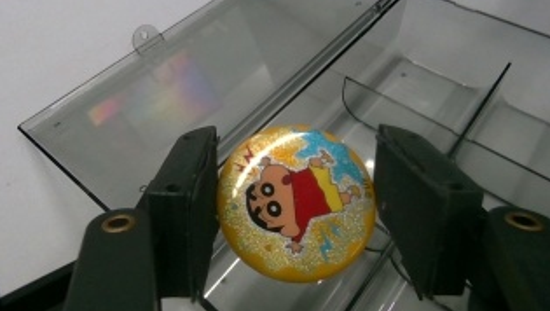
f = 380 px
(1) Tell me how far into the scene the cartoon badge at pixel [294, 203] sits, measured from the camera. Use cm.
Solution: 9.0 centimeters.
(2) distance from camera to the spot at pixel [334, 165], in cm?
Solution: 9.6 centimeters.
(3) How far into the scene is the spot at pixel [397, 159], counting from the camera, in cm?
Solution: 7.9 centimeters.
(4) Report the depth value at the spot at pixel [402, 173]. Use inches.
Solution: 3.1 inches.
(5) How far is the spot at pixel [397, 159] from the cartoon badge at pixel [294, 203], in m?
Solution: 0.026 meters.
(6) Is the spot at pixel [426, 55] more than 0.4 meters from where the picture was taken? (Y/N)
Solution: N.
